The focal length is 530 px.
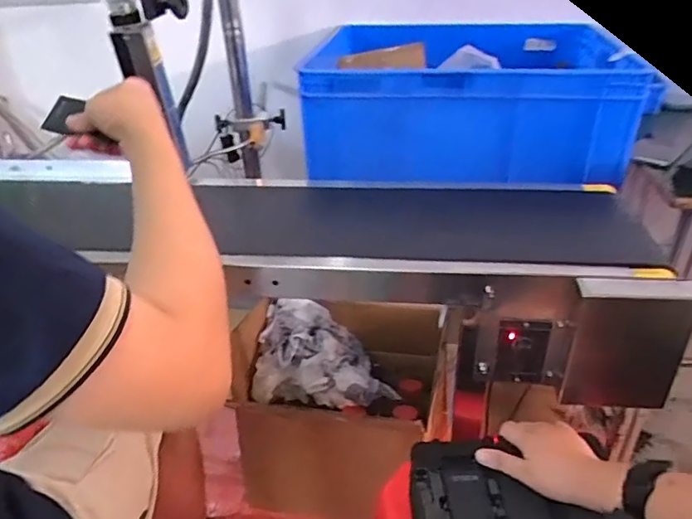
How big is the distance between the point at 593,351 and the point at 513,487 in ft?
0.613

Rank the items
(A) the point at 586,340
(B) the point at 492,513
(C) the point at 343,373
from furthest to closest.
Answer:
(C) the point at 343,373
(A) the point at 586,340
(B) the point at 492,513

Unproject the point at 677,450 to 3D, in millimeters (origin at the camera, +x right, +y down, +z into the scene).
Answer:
(809, 467, 1303)

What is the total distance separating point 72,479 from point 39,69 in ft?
4.044

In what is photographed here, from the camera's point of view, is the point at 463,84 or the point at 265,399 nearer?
the point at 463,84

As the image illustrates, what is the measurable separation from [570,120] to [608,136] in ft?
0.242

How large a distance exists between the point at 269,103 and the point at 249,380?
75.2 cm

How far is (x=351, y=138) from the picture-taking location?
989 millimetres

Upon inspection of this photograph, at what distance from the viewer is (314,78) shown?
88.5cm

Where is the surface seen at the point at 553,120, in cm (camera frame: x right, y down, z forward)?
(35.8, -23.9, 91.9)

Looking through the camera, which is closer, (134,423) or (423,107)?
(134,423)

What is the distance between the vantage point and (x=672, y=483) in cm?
45.6

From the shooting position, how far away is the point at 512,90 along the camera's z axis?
0.859m

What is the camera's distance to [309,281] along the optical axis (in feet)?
2.151

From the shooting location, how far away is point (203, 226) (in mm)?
466

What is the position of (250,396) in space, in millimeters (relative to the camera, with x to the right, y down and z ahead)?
(-191, 276, 1073)

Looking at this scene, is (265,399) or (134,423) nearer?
(134,423)

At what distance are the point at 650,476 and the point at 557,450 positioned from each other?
0.101 meters

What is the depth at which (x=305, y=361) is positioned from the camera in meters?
1.108

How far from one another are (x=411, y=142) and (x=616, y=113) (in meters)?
0.336

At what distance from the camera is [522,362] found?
66.8 centimetres

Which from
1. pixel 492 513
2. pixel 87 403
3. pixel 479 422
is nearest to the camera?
pixel 87 403

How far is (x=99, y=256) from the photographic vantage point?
66.8 centimetres
